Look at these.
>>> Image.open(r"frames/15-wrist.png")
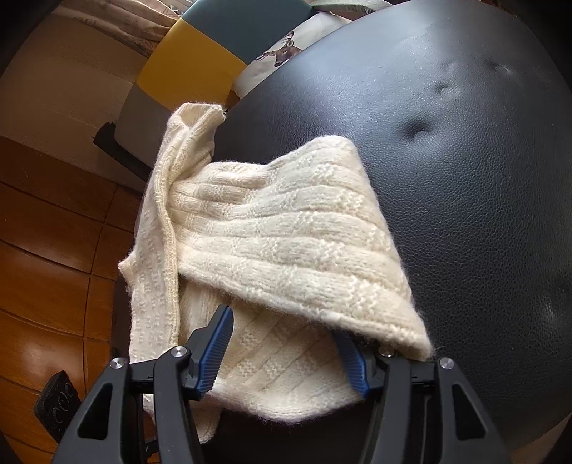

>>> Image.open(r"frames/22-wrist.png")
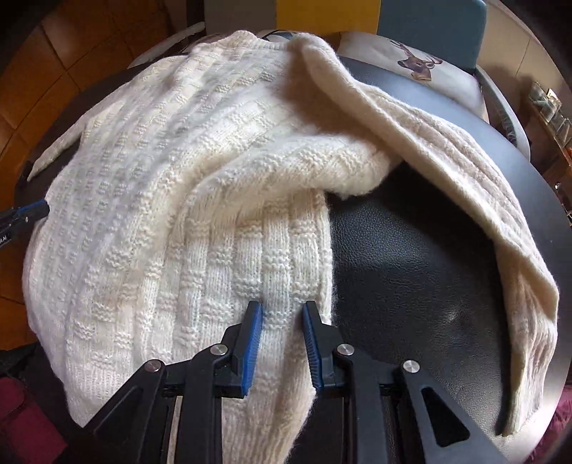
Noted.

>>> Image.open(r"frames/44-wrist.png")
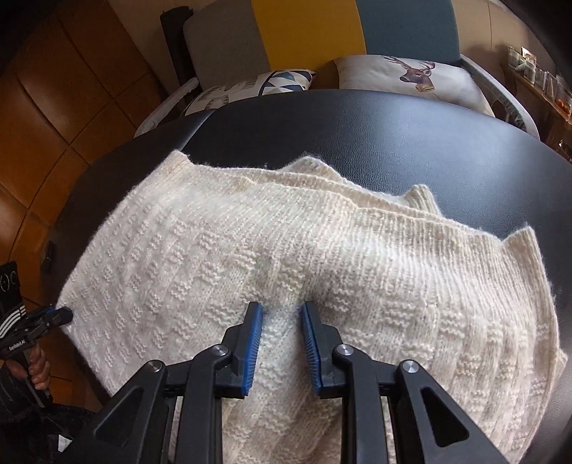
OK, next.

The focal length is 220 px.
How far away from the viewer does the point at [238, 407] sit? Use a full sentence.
The distance from the camera to the point at [238, 407] is 9.0 centimetres.
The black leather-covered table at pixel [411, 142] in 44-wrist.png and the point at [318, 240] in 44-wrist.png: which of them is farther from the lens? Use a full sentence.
Between the black leather-covered table at pixel [411, 142] in 44-wrist.png and the point at [318, 240] in 44-wrist.png, the object deeper in the scene is the black leather-covered table at pixel [411, 142] in 44-wrist.png.
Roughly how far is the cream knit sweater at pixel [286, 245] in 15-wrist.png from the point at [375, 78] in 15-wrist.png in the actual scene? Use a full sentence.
The real-world distance between the cream knit sweater at pixel [286, 245] in 15-wrist.png and the point at [375, 78] in 15-wrist.png is approximately 20.2 centimetres.
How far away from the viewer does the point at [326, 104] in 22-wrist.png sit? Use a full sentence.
Relative to the camera, the point at [326, 104] in 22-wrist.png sits at a depth of 16.8 centimetres.
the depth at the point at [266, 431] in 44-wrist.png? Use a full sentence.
The range from the camera to the point at [266, 431] in 44-wrist.png is 8.2 centimetres.
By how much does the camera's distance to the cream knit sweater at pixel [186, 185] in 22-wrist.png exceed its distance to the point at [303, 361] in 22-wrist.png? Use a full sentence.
The depth gap between the point at [303, 361] in 22-wrist.png and the farther cream knit sweater at pixel [186, 185] in 22-wrist.png is 3.2 centimetres.
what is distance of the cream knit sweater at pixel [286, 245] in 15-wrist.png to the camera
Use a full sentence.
In camera coordinates, the cream knit sweater at pixel [286, 245] in 15-wrist.png has a depth of 10.7 centimetres.
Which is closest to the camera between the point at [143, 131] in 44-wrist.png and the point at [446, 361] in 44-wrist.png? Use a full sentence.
Of the point at [143, 131] in 44-wrist.png and the point at [446, 361] in 44-wrist.png, the one in front from the camera's view is the point at [446, 361] in 44-wrist.png.
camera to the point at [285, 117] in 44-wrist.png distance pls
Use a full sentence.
The distance between the lens and the point at [285, 117] in 44-wrist.png is 27.6 centimetres.
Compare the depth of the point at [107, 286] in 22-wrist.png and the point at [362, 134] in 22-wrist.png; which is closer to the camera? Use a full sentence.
Comparing the point at [107, 286] in 22-wrist.png and the point at [362, 134] in 22-wrist.png, the smaller distance from the camera belongs to the point at [107, 286] in 22-wrist.png.
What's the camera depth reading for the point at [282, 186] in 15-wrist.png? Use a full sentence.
Along the camera's viewing axis, the point at [282, 186] in 15-wrist.png is 13.2 centimetres out.
